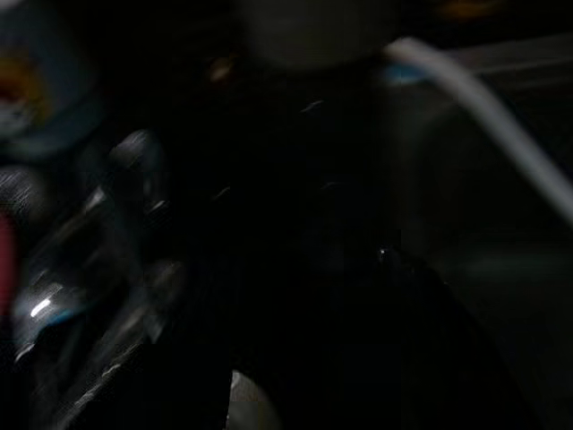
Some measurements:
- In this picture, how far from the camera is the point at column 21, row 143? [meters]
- 0.213 m
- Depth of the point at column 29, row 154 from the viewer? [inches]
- 8.6 in
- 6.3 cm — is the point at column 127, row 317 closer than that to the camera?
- No
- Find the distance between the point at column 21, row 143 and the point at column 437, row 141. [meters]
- 0.256 m
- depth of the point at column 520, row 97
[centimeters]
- 23.2 cm
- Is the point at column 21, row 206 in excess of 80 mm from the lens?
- Yes
